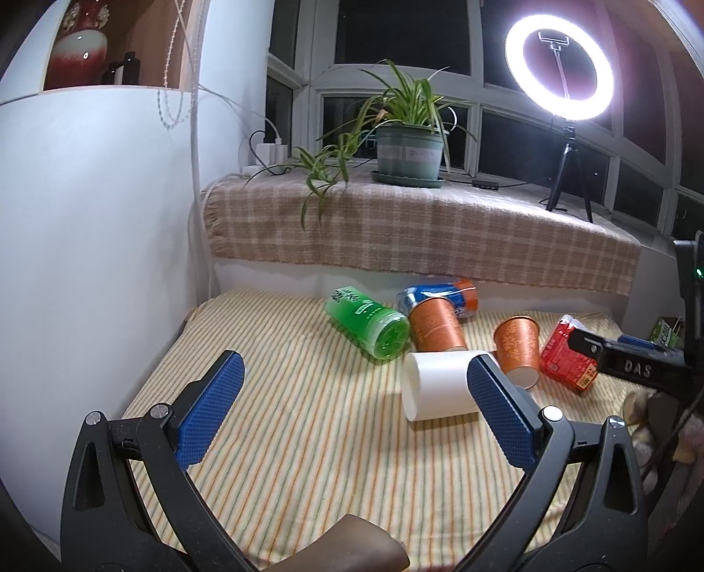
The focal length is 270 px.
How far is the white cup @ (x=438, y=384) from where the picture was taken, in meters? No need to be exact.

approx. 0.23 m

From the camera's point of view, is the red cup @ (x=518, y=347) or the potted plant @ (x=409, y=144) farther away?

the potted plant

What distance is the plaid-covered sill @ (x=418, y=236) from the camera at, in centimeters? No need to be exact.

approx. 43 cm

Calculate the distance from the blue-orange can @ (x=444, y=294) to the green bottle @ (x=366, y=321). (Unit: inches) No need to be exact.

approx. 5 in

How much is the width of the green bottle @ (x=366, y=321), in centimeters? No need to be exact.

approx. 6 cm

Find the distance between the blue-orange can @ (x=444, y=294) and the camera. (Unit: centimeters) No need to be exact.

approx. 40 cm

